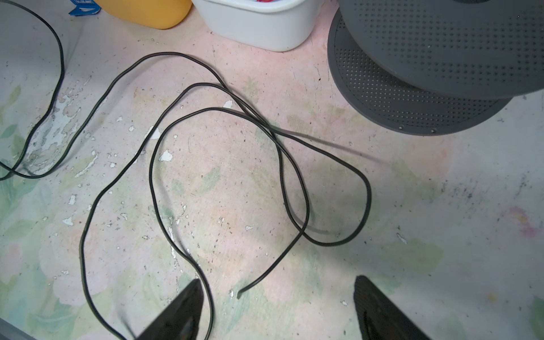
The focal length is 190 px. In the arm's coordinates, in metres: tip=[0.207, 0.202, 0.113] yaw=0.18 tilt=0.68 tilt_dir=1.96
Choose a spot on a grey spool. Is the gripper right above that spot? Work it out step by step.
Grey spool: at (410, 110)
Spot straight below the gripper: (291, 252)
Gap right in the picture ≈ 0.126 m
Gap up in the picture ≈ 0.133 m
Picture right, in the arm's axes = (cos(yaw), sin(yaw)) = (cos(0.18), sin(0.18)) = (0.984, 0.179)
Picture up, in the arm's axes = (-sin(yaw), cos(yaw)) = (-0.179, 0.984)
Move = gap right * picture right + gap up * picture up = 0.126 * (0.984, 0.179) + 0.133 * (-0.179, 0.984) = (0.100, 0.153) m
New position = tip + move = (0.207, 0.202) + (0.100, 0.153) = (0.307, 0.355) m
Length of the move = sqrt(0.100^2 + 0.153^2) = 0.183 m
Lined up (within 0.02 m)? 0.183 >= 0.02, so no
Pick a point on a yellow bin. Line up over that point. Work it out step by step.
Yellow bin: at (161, 14)
Spot straight below the gripper: (291, 252)
Gap right in the picture ≈ -0.151 m
Gap up in the picture ≈ 0.261 m
Picture right, in the arm's axes = (cos(yaw), sin(yaw)) = (cos(0.18), sin(0.18)) = (0.984, 0.179)
Picture up, in the arm's axes = (-sin(yaw), cos(yaw)) = (-0.179, 0.984)
Move = gap right * picture right + gap up * picture up = -0.151 * (0.984, 0.179) + 0.261 * (-0.179, 0.984) = (-0.195, 0.230) m
New position = tip + move = (0.207, 0.202) + (-0.195, 0.230) = (0.012, 0.432) m
Length of the move = sqrt((-0.195)^2 + 0.230^2) = 0.302 m
Already lined up (within 0.02 m)? 0.302 >= 0.02, so no
